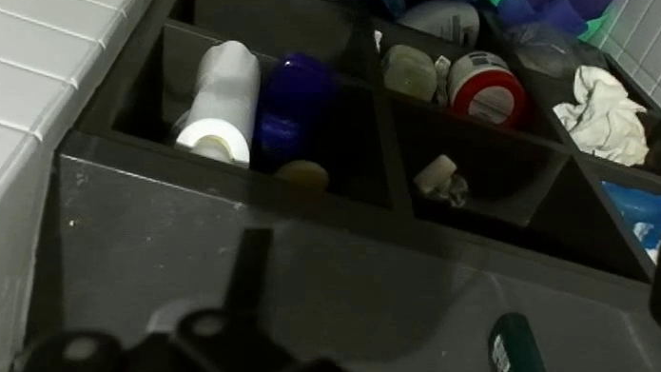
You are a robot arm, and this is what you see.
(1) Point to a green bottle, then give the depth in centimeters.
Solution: 524,361, 52.3 cm
